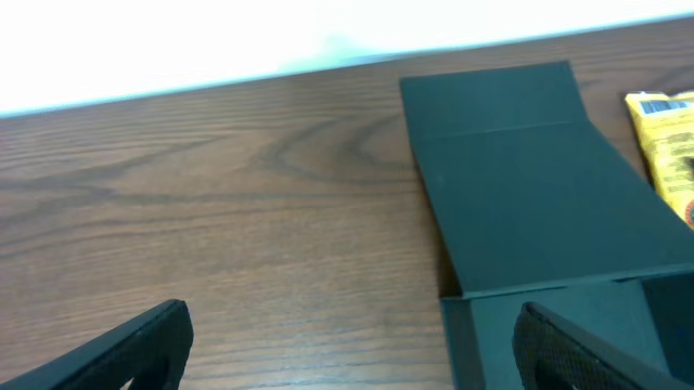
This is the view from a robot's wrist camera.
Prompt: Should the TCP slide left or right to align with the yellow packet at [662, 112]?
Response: Right.

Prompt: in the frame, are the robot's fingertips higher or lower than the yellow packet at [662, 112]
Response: Lower.

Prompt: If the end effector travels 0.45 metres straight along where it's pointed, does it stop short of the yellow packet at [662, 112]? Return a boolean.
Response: False

